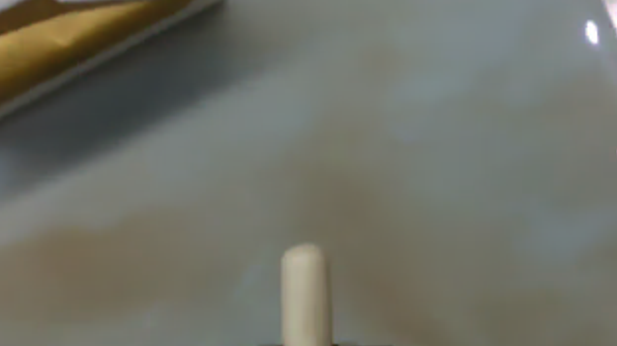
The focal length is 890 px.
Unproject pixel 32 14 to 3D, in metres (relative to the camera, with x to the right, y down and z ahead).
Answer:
(-0.105, -0.060, 0.339)

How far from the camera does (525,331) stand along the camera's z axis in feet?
1.25

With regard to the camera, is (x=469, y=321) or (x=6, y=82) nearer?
(x=6, y=82)

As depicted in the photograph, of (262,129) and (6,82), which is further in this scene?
(262,129)

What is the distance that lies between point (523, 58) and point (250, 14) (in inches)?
4.71

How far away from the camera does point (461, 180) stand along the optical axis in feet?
1.25

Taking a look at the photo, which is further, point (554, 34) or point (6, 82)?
point (554, 34)

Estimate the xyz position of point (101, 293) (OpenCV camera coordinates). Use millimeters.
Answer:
(-89, 52, 393)

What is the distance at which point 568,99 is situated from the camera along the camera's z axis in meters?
0.38

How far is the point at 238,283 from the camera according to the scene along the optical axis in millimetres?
388

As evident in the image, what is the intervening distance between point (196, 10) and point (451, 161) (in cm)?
12.7

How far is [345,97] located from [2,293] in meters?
0.17

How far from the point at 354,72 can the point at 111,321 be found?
150mm

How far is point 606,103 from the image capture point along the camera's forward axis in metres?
0.38

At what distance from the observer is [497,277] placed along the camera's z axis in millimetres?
381

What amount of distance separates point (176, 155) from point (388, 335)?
0.12 m

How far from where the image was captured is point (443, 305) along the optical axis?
15.06 inches

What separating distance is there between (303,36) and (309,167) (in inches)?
2.24

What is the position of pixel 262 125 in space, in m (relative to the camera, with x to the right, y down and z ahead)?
(-0.020, -0.021, 0.387)

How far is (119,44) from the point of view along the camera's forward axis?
0.37 m

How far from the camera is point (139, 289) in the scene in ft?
1.28
